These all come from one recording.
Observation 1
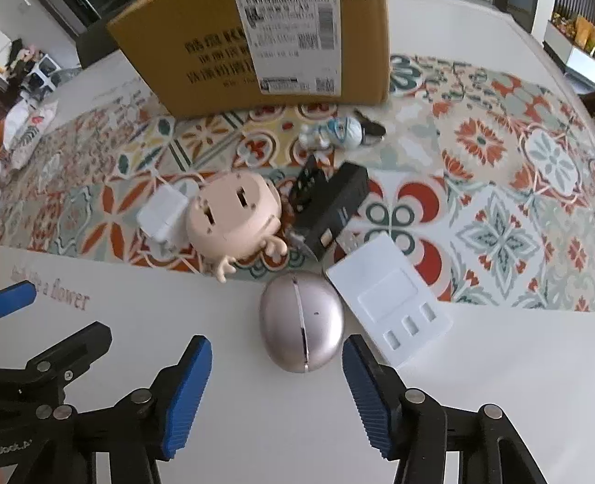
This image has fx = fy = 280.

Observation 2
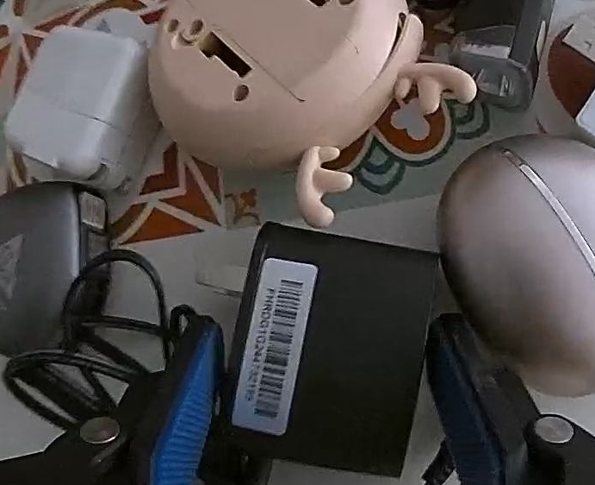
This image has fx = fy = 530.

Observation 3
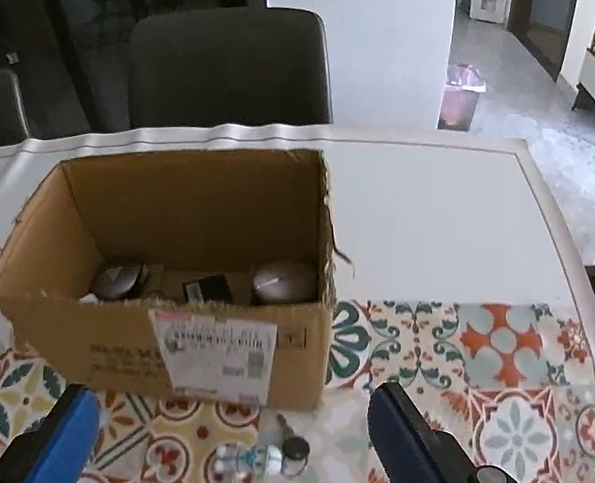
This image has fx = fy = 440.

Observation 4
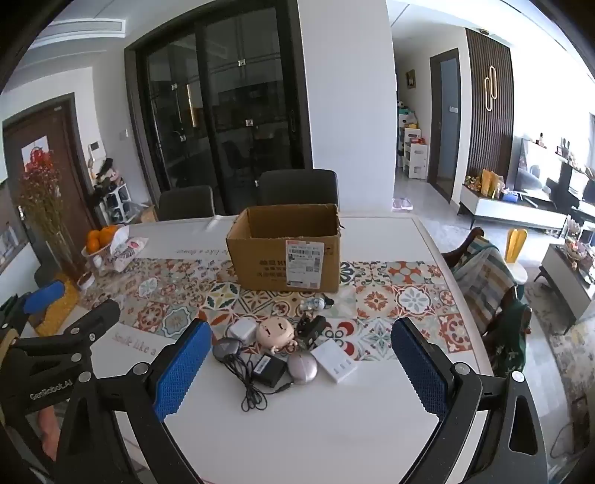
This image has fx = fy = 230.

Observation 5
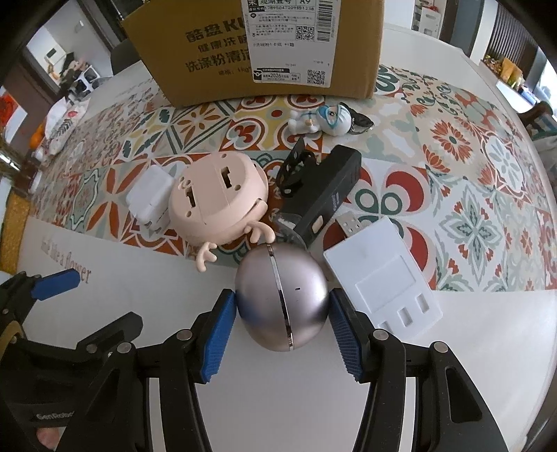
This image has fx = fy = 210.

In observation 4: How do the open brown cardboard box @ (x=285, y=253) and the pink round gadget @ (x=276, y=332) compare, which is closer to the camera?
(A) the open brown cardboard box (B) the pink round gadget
B
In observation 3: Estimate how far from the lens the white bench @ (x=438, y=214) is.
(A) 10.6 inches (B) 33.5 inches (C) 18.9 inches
C
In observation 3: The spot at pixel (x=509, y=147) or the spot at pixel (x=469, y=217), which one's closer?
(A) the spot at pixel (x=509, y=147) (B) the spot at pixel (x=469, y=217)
B
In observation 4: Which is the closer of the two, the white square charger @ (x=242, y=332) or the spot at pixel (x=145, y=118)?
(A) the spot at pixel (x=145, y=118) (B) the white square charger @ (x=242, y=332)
B
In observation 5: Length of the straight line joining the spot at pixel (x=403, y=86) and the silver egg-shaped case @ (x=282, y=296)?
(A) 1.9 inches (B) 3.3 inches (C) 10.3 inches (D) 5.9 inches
C
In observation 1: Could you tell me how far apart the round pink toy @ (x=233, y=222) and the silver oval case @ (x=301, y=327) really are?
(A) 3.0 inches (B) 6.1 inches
A
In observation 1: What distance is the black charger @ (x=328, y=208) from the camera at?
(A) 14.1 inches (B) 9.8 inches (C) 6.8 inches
C
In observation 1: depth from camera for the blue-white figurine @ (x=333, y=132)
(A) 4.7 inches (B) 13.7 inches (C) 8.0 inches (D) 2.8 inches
C
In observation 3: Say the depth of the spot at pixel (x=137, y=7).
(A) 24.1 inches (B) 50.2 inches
B
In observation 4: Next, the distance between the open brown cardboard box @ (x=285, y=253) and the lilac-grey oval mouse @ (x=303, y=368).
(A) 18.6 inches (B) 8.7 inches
B
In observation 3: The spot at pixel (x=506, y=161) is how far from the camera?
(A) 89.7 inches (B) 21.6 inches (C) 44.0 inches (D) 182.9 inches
B
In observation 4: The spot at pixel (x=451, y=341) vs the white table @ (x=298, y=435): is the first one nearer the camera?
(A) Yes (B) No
B
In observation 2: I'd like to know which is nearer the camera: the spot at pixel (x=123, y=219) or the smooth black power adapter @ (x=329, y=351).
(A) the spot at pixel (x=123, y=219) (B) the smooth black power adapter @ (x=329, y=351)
B
